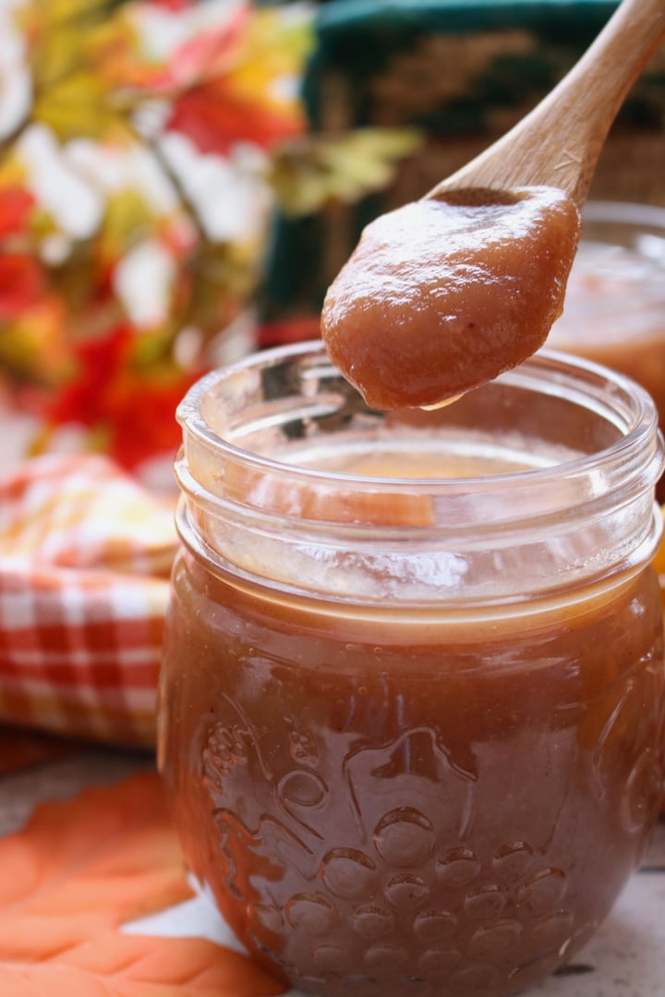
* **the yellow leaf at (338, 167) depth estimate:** 607 millimeters.
